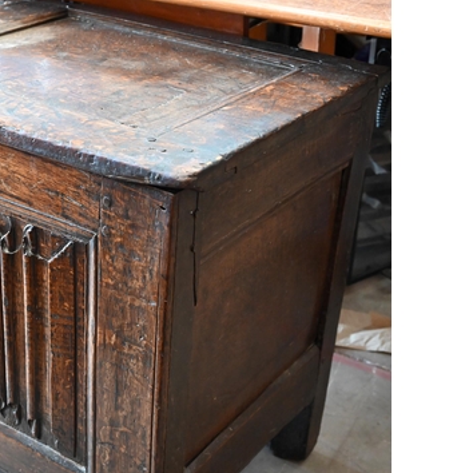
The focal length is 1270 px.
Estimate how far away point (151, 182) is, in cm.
146.2
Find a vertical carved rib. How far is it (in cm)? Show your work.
Position in the image: (62, 345)
Edge pixels: (59, 238), (67, 454)
Size in the image = √((67 - 59)² + (454 - 238)²) = 216 px
True size ≈ 28.8 cm
Depth = focal length · true size / size in the image = 1270 · 28.8 / 216 = 169.3 cm
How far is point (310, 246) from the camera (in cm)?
189.4
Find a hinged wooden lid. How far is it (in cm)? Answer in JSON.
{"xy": [120, 96], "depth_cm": 166.4}
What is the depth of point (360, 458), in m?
2.253
